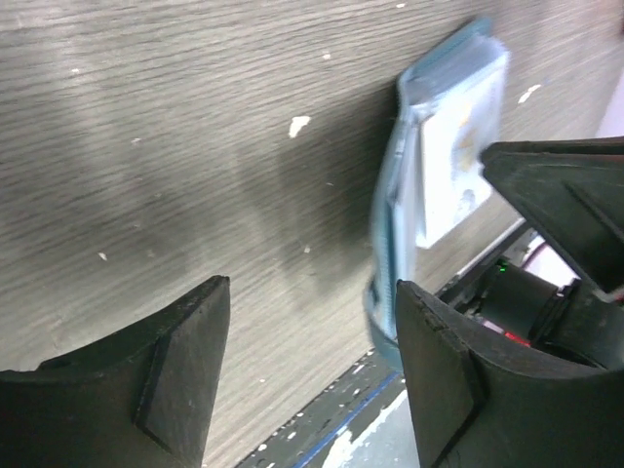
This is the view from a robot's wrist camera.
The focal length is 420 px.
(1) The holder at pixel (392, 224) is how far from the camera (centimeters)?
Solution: I'd estimate 14.5 centimeters.
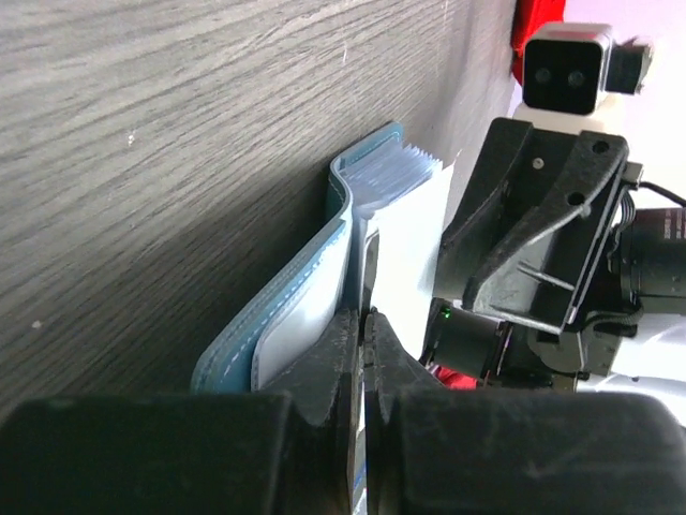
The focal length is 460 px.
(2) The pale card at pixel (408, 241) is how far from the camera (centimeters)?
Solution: I'd estimate 16.5 centimeters.
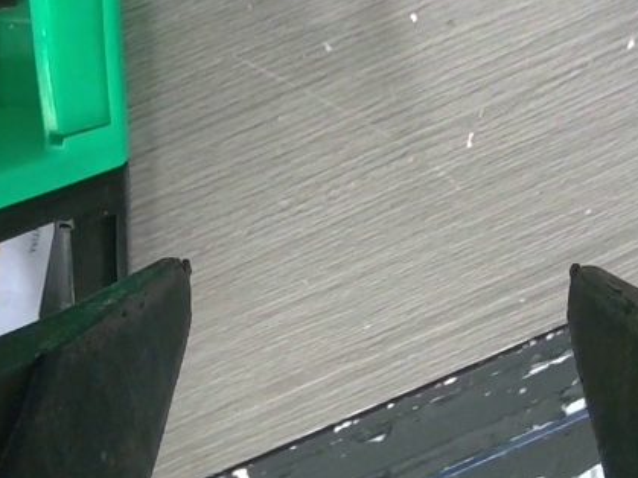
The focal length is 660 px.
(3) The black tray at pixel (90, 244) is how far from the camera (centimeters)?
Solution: I'd estimate 22.9 centimeters.
